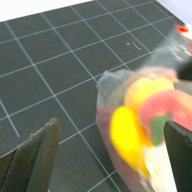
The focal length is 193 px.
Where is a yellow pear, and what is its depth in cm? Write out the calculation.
Pixel: (126, 133)
Edge pixels: (114, 111), (149, 176)
Span in the image = sqrt((149 - 114)^2 + (176 - 111)^2) = 74 px
Physical span ≈ 9.8 cm
Distance from the camera = focal length * physical span / span in the image = 193 * 9.8 / 74 = 25.6 cm
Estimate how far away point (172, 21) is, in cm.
70.7
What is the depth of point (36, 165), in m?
0.11
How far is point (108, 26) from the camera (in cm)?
61.7
